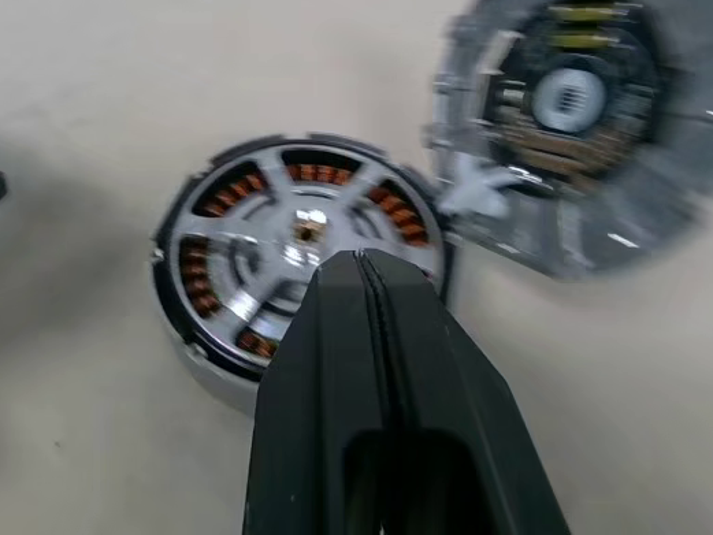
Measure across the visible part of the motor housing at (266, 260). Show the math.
Physical size ≈ 8.1 cm
Edges: (169, 320), (413, 172)
Size in pixels = √((413 - 169)² + (320 - 172)²) = 285 px
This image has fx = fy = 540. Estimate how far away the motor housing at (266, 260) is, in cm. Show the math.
Distance = focal length · physical size / size in pixels = 540 · 8.1 / 285 = 15.3 cm
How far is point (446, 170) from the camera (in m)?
0.158
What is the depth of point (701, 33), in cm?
10.7
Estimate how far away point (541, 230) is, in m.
0.134
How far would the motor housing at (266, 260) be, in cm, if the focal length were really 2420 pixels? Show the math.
Distance = focal length · physical size / size in pixels = 2420 · 8.1 / 285 = 68.8 cm
